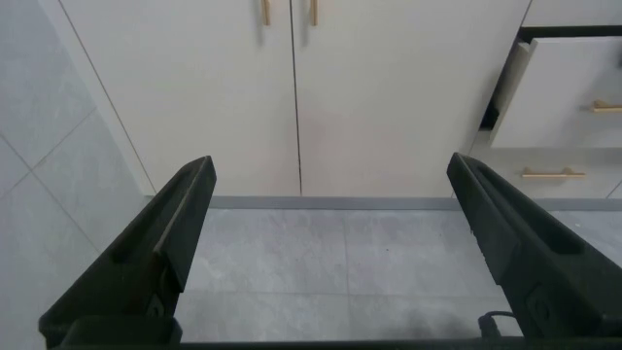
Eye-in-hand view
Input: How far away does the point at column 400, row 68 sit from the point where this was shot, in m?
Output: around 0.639 m
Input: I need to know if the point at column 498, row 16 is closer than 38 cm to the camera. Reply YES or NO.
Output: NO
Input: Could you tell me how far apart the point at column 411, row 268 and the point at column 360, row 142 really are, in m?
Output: around 0.385 m
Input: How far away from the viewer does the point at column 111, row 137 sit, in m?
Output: around 0.780 m
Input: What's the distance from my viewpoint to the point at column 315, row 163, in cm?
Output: around 83.6 cm
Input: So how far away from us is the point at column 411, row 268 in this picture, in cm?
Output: around 87.0 cm
